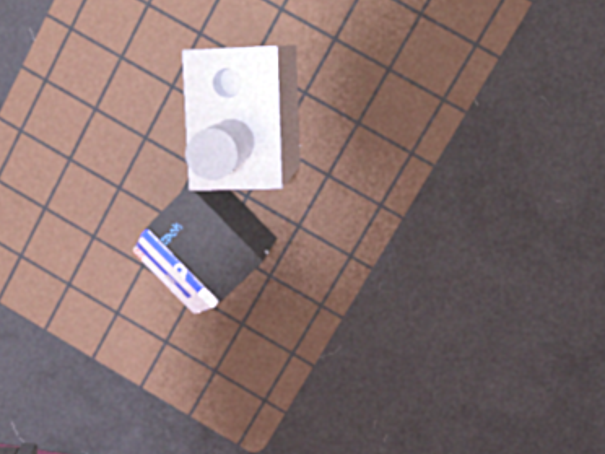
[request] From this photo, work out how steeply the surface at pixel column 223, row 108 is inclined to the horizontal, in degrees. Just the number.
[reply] 0
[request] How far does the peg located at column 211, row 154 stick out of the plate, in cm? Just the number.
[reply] 4.6
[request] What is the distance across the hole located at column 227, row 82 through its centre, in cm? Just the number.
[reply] 1.4
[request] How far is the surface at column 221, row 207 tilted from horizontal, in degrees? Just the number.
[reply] 89
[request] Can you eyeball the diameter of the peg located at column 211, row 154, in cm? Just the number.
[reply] 2.2
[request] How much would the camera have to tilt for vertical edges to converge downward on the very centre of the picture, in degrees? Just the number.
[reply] 13
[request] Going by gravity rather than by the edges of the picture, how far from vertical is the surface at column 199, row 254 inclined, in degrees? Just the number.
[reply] 90
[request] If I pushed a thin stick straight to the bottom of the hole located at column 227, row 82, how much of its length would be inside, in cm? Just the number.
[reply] 2.1
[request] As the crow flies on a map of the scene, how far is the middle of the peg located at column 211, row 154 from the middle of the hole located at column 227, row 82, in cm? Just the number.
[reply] 2.7
